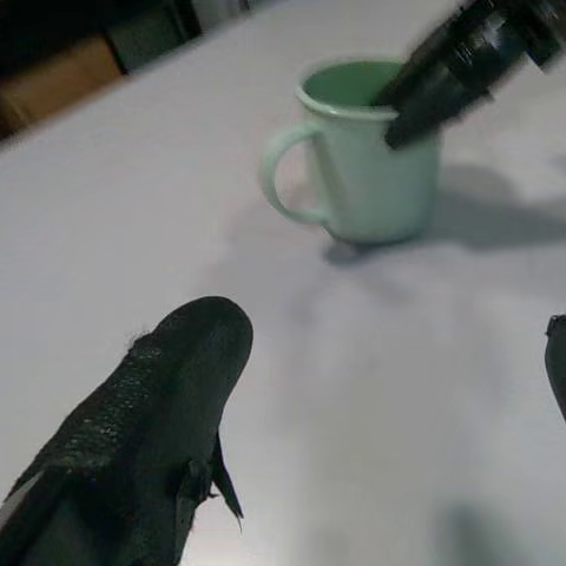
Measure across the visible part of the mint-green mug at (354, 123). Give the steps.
Real size ≈ 10.1 cm
Opposite edges: (341, 240), (362, 59)
Size in pixels = √((362 - 341)² + (240 - 59)²) = 182 px
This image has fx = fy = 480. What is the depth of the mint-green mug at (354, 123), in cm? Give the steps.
Depth = focal length · real size / size in pixels = 480 · 10.1 / 182 = 26.6 cm
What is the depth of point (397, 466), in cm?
20.3
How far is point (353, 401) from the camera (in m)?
0.226
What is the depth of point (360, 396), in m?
0.227
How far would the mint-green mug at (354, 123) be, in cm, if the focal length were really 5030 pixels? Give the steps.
Depth = focal length · real size / size in pixels = 5030 · 10.1 / 182 = 279.1 cm
